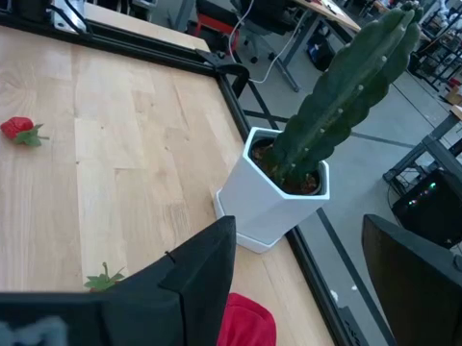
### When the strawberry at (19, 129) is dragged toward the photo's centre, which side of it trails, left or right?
Left

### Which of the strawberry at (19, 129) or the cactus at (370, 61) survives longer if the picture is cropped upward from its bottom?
The cactus

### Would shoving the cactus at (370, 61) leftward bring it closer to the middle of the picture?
Yes

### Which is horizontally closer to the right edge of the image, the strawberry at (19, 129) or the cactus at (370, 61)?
The cactus

